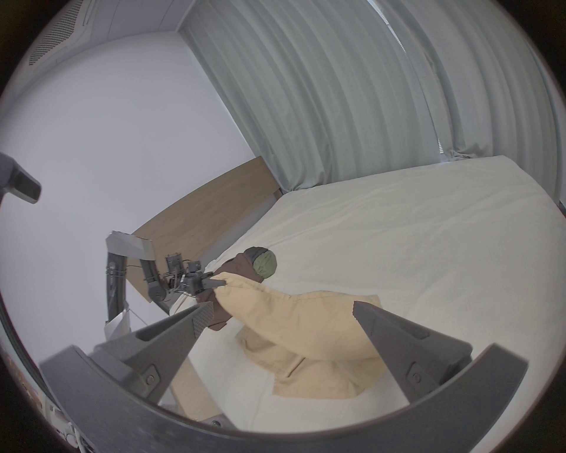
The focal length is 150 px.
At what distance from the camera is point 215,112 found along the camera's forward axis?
118.8 centimetres

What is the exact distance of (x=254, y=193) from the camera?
4.499ft

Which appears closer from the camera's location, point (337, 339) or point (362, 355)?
point (362, 355)

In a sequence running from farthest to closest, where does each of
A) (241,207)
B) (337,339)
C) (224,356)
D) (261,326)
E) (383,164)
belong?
(241,207), (383,164), (224,356), (261,326), (337,339)

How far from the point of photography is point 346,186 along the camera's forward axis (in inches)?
41.40

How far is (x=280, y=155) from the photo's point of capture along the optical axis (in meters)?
1.38

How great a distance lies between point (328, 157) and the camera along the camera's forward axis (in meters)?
1.18

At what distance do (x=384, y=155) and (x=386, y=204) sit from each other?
21.25 inches

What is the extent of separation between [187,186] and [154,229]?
15.79 inches

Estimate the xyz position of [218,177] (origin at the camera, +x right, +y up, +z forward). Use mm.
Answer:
(-517, 391, 1137)

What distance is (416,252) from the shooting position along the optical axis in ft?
1.21

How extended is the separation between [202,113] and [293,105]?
0.82 m

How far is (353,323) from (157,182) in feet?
4.17

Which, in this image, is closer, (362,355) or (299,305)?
(362,355)

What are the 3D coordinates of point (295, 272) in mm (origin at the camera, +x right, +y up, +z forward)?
(48, -177, 581)

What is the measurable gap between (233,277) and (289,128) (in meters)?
1.25

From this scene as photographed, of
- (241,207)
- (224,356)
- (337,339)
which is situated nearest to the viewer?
(337,339)

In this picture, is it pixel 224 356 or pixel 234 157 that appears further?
pixel 234 157

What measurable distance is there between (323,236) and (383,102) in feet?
3.12

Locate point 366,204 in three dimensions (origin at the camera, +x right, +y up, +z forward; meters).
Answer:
(0.434, 0.116, 0.729)

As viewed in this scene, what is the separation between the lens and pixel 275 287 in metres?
0.56

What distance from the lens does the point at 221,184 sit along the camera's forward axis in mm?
1151

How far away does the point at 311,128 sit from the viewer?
1061mm
